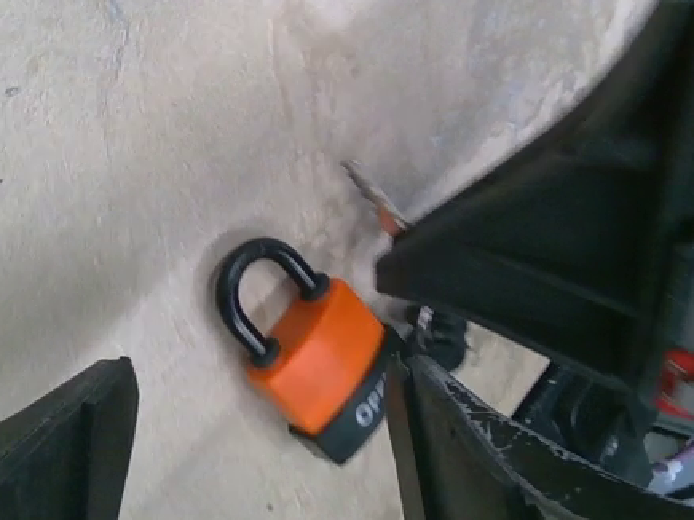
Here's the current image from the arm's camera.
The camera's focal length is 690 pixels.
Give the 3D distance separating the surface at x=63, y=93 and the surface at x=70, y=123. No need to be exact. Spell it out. Seven millimetres
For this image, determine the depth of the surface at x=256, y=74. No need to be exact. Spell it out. Two hundred millimetres
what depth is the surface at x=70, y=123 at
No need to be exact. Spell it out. One hundred sixty-six millimetres
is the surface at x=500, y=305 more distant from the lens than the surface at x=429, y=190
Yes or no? No
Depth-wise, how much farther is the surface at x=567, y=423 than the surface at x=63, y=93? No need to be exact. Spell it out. One hundred seventy millimetres
